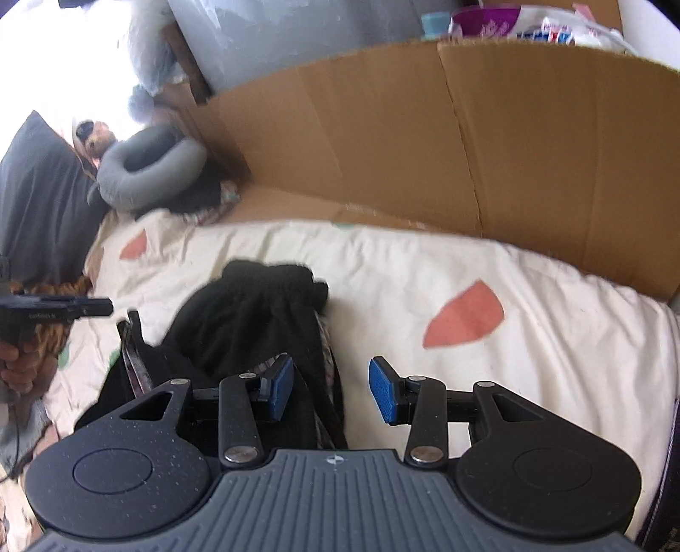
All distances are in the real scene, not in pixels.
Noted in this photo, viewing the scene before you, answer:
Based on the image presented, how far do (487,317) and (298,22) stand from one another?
1.384ft

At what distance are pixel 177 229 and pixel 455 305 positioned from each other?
1.674ft

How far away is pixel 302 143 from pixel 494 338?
15.02 inches

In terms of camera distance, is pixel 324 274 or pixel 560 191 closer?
pixel 560 191

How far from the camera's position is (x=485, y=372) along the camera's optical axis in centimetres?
21.1

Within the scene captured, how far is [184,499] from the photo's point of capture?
0.135 ft

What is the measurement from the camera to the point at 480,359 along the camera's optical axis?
0.720 feet

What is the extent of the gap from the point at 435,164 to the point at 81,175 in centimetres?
82.6

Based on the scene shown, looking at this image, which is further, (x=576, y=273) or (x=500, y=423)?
(x=576, y=273)

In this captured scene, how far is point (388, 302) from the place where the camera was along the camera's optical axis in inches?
11.61

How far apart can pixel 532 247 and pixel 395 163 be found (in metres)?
0.18

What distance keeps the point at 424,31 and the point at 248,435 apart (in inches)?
16.27

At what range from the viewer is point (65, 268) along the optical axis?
56.9 centimetres

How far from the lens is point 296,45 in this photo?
13.27 inches

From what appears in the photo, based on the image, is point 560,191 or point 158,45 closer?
point 560,191

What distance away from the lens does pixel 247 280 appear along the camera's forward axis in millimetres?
315

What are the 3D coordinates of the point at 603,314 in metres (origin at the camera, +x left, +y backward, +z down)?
(-0.212, -0.181, 0.021)

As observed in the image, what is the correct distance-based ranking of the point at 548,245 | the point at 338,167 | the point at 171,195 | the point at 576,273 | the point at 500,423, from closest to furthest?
1. the point at 500,423
2. the point at 576,273
3. the point at 548,245
4. the point at 338,167
5. the point at 171,195

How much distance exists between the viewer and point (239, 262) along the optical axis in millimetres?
340

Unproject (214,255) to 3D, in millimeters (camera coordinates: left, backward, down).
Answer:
(185, -457, -51)

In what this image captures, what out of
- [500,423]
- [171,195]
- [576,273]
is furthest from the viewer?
[171,195]

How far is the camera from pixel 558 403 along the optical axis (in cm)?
16.7

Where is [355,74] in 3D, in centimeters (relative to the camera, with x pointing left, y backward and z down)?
(-2.1, -27.1, -22.2)
